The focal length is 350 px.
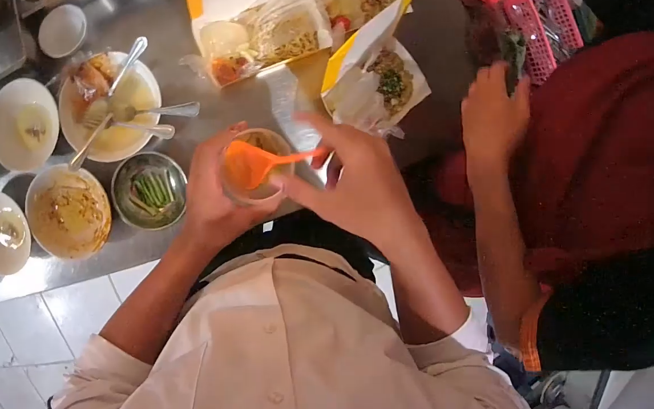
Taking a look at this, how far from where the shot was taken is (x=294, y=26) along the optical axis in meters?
0.52

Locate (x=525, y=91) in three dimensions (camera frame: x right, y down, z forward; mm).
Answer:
(266, -128, 387)

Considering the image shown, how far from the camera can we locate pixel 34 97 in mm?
423

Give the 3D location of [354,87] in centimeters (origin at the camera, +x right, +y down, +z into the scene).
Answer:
(4.9, -18.7, 55.2)

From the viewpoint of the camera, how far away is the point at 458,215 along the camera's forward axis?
66.1 cm

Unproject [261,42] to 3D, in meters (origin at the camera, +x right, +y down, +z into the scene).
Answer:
(-0.097, -0.258, 0.514)

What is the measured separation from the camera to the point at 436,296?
0.35 metres

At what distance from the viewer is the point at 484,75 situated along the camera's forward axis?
0.42m

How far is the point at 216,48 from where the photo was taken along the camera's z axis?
19.08 inches

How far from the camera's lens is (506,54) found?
2.003 feet

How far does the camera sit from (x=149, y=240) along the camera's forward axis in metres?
0.54

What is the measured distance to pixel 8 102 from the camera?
40.5 centimetres
